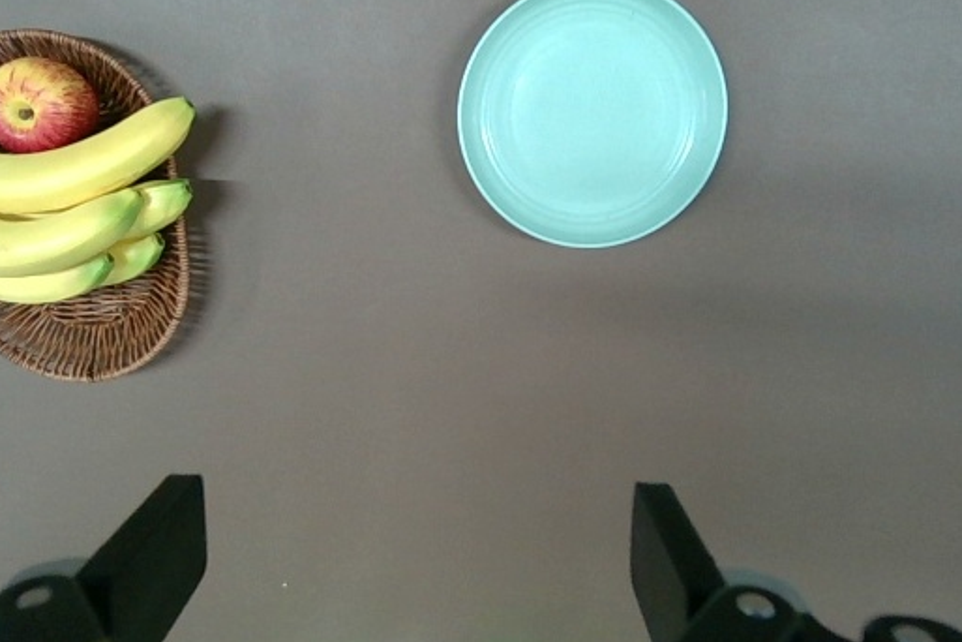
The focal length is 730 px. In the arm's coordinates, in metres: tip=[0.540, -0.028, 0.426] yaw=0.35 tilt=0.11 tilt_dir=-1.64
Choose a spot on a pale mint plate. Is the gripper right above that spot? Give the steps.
Pale mint plate: at (595, 85)
Going straight down, the gripper lands at: (475, 227)
Error right in the image: about 0.092 m
Error up in the image: about 0.110 m
Image right, in the arm's axes = (cos(yaw), sin(yaw)) = (cos(0.35), sin(0.35)) = (0.939, 0.343)
Image up, in the arm's axes = (-sin(yaw), cos(yaw)) = (-0.343, 0.939)
Move = error right * image right + error up * image up = 0.092 * (0.939, 0.343) + 0.110 * (-0.343, 0.939) = (0.049, 0.135) m
New position = tip + move = (0.540, -0.028) + (0.049, 0.135) = (0.589, 0.107) m
Distance to move = sqrt(0.049^2 + 0.135^2) = 0.144 m
Lined up (within 0.02 m)? 0.144 >= 0.02, so no
